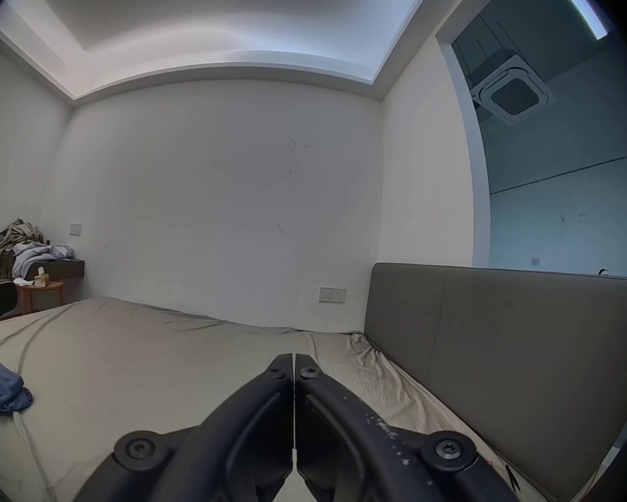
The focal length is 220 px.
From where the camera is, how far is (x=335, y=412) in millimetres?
60

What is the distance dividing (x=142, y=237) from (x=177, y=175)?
0.51 m

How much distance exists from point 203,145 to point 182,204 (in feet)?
1.48

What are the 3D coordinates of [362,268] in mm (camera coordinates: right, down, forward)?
(330, 119, 1471)

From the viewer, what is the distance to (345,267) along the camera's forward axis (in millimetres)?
1453

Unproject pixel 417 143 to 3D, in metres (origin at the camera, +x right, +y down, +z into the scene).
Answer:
(0.589, -0.606, 1.079)

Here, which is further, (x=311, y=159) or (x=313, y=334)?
(x=311, y=159)

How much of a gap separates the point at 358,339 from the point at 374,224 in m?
0.77

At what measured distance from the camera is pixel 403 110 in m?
1.21

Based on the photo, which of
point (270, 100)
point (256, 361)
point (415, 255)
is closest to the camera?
point (256, 361)

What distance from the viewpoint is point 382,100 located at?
1.54 meters

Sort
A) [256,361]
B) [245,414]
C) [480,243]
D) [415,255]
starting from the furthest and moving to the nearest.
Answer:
1. [415,255]
2. [256,361]
3. [480,243]
4. [245,414]

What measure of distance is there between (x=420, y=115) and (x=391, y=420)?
4.703 ft

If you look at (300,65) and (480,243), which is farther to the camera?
(300,65)

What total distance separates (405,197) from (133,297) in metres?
1.92

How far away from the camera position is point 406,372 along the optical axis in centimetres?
83.2

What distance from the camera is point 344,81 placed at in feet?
4.60

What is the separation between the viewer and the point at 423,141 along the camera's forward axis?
39.98 inches

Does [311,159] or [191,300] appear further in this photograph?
[311,159]

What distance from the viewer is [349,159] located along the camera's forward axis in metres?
1.49

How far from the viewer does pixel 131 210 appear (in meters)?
1.23

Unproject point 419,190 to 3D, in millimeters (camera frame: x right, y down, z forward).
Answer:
(557, -316, 1058)

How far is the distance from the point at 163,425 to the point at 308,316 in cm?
110.5
